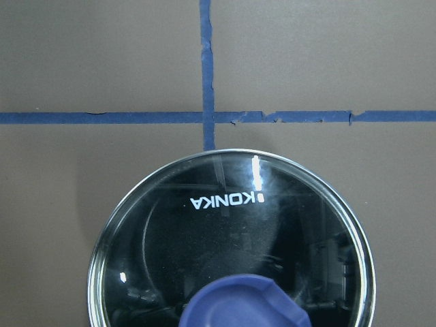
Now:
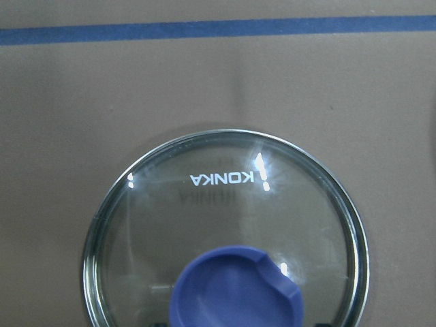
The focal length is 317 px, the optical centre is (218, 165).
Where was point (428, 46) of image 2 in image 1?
[78, 136]
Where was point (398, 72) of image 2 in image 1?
[54, 155]
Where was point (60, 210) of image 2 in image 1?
out of view
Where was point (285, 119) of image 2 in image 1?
out of view
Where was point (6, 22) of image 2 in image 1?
out of view
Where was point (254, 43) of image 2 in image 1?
out of view
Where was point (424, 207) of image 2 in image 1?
[73, 253]
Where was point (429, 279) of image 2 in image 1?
[78, 306]
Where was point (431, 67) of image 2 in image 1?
[79, 151]
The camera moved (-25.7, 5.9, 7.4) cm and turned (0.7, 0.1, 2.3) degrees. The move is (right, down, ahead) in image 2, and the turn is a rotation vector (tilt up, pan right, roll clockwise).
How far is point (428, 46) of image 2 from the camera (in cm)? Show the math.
In image 1: (78, 136)
Lens distortion: small
Corrected for the turn = (78, 136) rotated by (-0.7, -0.1, -2.3) degrees = (76, 146)
Disparity in x = 76 - 428 = -352 px
Pixels from centre = 76 - 218 = -142 px
Depth = (focal length * move right - pixels from centre * move ahead) / disparity = (317 * (-25.7) - (-142) * 7.4) / (-352) = (-8146.9 - (-1050.8)) / (-352) = -7096.1 / (-352) = 20.2 cm
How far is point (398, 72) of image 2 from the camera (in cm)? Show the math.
In image 1: (54, 155)
Lens distortion: small
Corrected for the turn = (54, 155) rotated by (-0.7, -0.1, -2.3) degrees = (53, 165)
Disparity in x = 53 - 398 = -345 px
Pixels from centre = 53 - 218 = -165 px
Depth = (focal length * move right - pixels from centre * move ahead) / disparity = (317 * (-25.7) - (-165) * 7.4) / (-345) = (-8146.9 - (-1221)) / (-345) = -6925.9 / (-345) = 20.1 cm
